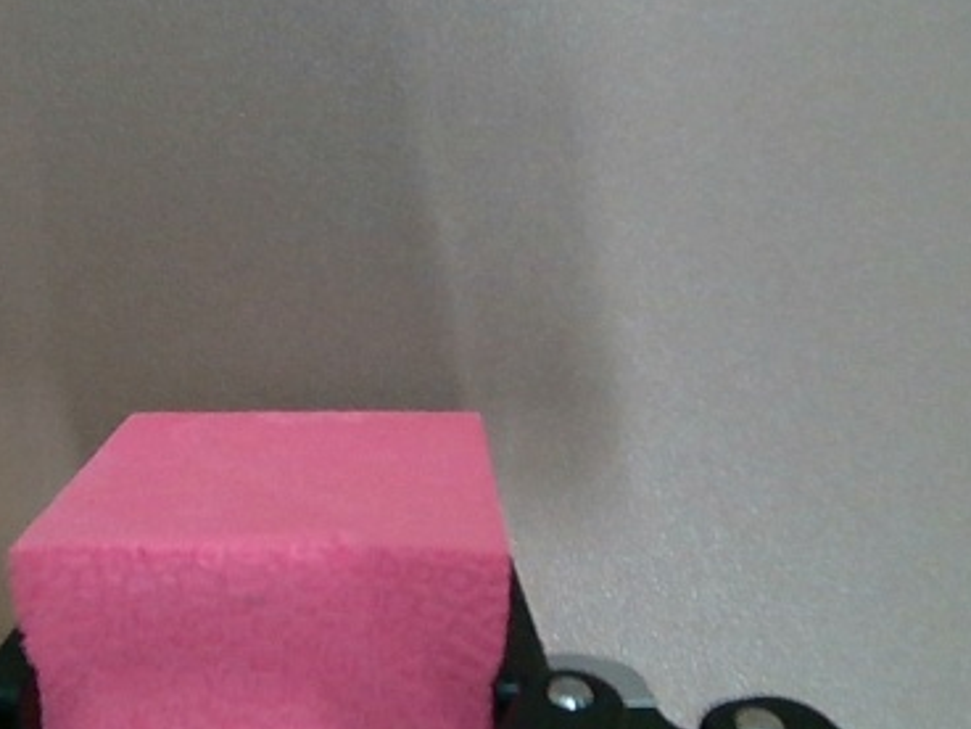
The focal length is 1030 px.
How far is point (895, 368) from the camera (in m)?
0.180
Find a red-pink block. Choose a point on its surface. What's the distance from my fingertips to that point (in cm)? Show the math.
Where the fingertips would meet: at (287, 598), depth ≈ 16.4 cm
Red-pink block: at (262, 598), depth ≈ 11.7 cm
Forward = object depth - fingertip depth = 11.7 - 16.4 = -4.7 cm
Right of the fingertips ≈ 0.0 cm
Down from the fingertips ≈ -1.7 cm
Total distance = sqrt(forward^2 + right^2 + down^2) = sqrt((-4.7)^2 + 0.0^2 + (-1.7)^2) = 5.0 cm
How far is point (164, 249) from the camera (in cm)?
19.3
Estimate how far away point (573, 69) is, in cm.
18.7
